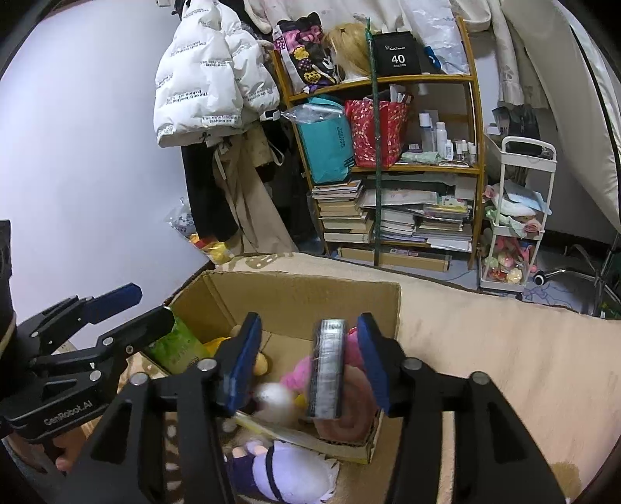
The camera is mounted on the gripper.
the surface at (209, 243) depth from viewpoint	1050mm.
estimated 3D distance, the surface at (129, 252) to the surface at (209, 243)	413mm.
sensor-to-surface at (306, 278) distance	239mm.
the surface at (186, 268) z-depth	1166mm.
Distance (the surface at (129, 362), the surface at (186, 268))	900mm.
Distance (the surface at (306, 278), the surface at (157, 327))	149mm.
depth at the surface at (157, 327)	124mm.
